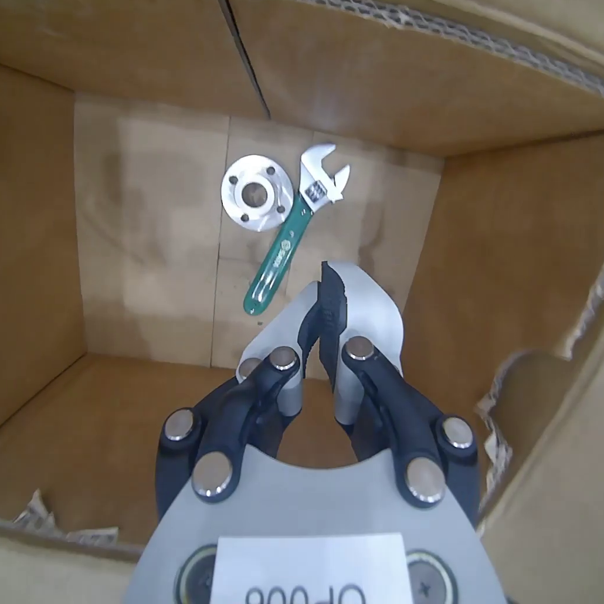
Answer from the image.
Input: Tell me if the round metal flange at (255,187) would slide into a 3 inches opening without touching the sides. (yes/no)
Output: yes
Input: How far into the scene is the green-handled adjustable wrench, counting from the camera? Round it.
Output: 8 inches
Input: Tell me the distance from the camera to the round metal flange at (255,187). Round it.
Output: 9 inches
